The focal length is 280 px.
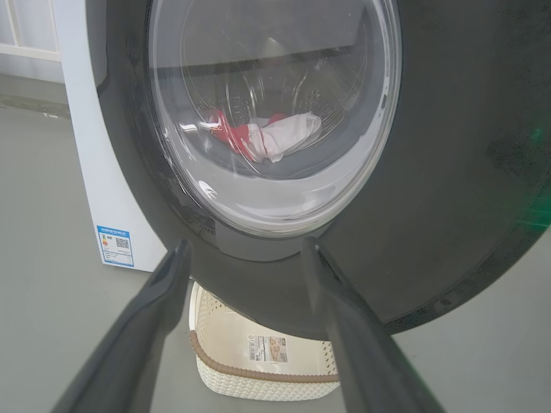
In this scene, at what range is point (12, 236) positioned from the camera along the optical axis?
25.31 inches

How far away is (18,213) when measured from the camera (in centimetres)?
70.4

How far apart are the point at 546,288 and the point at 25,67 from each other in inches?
82.63

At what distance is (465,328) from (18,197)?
1.277 m

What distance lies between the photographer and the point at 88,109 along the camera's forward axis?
1.306 feet

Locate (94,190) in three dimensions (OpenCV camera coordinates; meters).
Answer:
(-0.341, -0.029, 0.497)

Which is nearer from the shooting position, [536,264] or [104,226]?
[104,226]

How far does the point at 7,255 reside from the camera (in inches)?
23.64

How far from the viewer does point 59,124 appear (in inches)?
43.92

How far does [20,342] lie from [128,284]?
0.218 meters

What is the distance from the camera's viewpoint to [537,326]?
0.783 meters

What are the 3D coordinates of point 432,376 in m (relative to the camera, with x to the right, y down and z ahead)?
(0.319, 0.348, 0.603)

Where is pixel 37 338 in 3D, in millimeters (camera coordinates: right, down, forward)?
(-453, 255, 484)

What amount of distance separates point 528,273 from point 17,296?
55.74 inches

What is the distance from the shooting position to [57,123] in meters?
1.120

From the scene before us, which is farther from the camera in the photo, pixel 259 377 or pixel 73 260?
pixel 73 260

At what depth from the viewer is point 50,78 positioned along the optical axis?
43.43 inches

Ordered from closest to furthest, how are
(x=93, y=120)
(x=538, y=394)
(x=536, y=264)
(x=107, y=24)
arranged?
1. (x=107, y=24)
2. (x=93, y=120)
3. (x=538, y=394)
4. (x=536, y=264)

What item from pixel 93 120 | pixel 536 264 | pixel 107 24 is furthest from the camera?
pixel 536 264

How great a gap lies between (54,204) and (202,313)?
607 mm

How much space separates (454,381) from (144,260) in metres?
0.706

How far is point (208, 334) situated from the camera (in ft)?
1.856

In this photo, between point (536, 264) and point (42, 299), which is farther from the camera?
point (536, 264)
